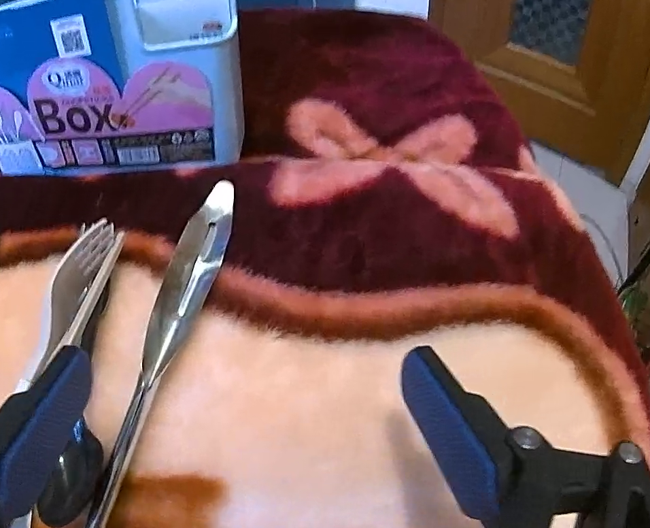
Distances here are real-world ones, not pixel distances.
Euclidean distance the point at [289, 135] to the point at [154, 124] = 10.1cm
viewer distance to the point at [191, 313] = 16.7cm
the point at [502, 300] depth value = 18.4cm
